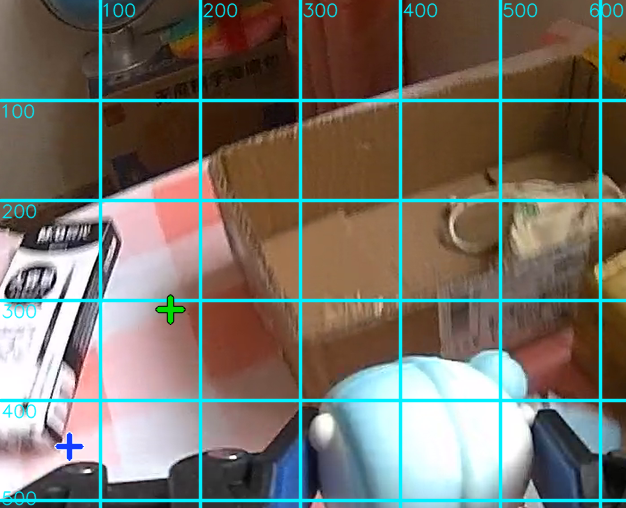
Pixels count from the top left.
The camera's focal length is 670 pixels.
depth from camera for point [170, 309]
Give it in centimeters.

About 37.2 cm

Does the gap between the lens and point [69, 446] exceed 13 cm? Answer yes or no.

Yes

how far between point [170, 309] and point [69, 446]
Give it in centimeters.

About 9.8 cm

